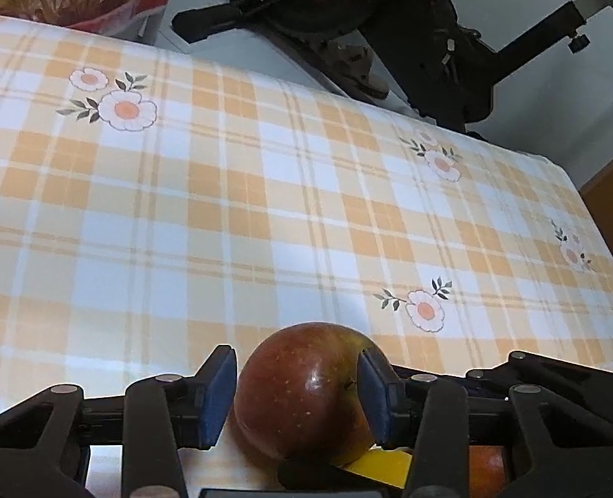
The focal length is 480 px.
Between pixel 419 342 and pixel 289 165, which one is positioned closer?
pixel 419 342

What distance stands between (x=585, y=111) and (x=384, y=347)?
1251 millimetres

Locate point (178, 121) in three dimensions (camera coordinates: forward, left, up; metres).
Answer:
(0.293, 0.083, 0.083)

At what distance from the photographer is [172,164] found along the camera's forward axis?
0.271 metres

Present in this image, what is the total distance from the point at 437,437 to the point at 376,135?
0.336 metres

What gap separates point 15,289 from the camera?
18.8 centimetres

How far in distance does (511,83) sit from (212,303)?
1311mm

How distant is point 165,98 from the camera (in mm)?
301

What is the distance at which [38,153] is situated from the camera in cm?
23.2

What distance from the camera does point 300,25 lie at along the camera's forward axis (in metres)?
1.234

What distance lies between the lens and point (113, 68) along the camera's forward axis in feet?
0.968

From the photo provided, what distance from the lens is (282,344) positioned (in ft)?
0.558

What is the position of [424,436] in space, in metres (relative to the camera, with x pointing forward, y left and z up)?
(0.079, -0.021, -0.033)

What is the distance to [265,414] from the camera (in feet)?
0.525

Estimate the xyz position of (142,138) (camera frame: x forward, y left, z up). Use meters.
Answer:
(0.272, 0.099, 0.067)

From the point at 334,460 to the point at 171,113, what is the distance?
23.3 cm

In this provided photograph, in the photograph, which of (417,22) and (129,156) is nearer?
(129,156)

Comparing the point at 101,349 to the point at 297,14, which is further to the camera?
the point at 297,14

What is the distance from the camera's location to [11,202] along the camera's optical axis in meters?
0.209

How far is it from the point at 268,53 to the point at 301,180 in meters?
1.116

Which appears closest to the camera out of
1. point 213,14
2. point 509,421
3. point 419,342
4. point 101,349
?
point 509,421

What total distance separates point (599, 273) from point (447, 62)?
2.522 feet

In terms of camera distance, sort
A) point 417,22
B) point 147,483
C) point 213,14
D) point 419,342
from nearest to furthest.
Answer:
point 147,483 < point 419,342 < point 417,22 < point 213,14
